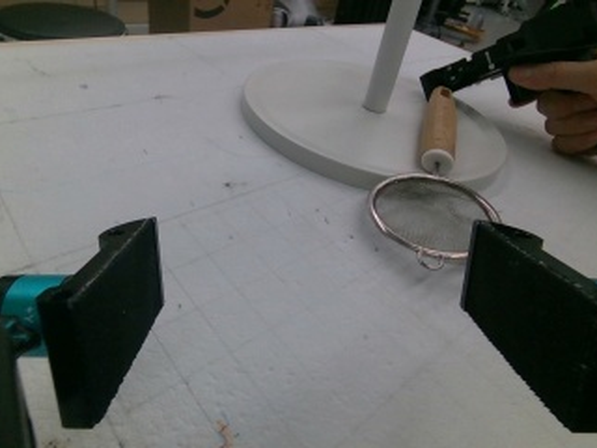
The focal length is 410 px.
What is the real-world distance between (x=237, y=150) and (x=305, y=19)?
2.364 metres

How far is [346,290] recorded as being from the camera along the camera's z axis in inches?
7.29

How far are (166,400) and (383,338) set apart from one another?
8.7 centimetres

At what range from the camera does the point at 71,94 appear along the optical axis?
0.282m

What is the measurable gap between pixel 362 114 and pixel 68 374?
290mm

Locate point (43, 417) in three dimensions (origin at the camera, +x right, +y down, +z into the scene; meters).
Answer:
(-0.064, 0.049, 0.097)

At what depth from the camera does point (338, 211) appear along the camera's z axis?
233 millimetres

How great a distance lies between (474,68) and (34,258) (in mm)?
340

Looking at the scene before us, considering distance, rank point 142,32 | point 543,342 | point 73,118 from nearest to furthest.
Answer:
point 543,342 → point 73,118 → point 142,32

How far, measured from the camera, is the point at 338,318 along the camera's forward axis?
0.172 meters

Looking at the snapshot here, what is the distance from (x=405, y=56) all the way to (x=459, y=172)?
313 millimetres

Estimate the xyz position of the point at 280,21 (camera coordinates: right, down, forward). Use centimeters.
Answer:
(-10.4, -116.6, 231.2)

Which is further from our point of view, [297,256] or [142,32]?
[142,32]

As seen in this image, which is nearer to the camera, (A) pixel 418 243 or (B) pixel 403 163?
(A) pixel 418 243

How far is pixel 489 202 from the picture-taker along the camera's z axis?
27.6 centimetres

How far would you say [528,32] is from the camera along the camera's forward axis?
317 mm

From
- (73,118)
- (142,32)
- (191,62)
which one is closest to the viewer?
(73,118)

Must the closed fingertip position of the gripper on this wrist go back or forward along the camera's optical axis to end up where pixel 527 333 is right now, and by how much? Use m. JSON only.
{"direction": "back", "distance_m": 0.029}

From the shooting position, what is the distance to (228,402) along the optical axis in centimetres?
13.3

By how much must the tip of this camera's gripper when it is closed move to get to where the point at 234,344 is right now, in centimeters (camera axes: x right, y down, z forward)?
(-2.8, 3.9, 3.8)

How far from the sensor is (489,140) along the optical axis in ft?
1.067

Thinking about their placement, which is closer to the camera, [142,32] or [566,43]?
[566,43]

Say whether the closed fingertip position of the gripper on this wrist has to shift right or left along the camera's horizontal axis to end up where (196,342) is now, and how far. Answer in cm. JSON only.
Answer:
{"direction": "left", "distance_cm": 4.1}

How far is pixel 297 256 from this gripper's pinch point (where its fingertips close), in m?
0.084

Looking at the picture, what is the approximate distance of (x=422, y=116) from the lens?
340 mm

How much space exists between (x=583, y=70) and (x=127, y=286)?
13.89 inches

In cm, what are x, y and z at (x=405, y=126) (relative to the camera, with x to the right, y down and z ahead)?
(8.3, -7.6, 31.8)
